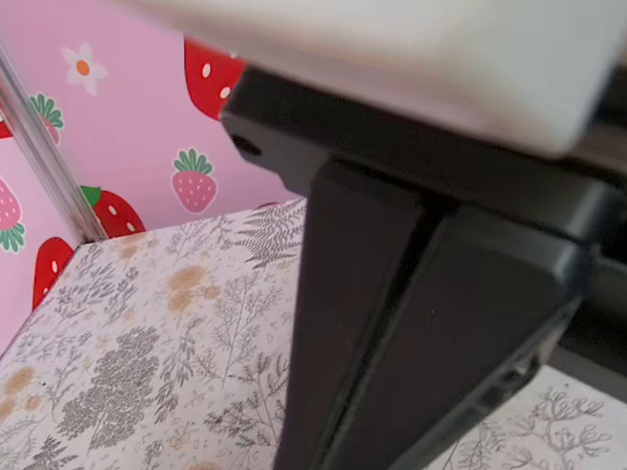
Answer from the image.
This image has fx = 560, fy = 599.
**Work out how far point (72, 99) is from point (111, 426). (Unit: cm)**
45 cm

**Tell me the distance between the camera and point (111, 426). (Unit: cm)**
48 cm

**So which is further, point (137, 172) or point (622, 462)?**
point (137, 172)

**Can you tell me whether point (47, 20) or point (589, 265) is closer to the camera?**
point (589, 265)

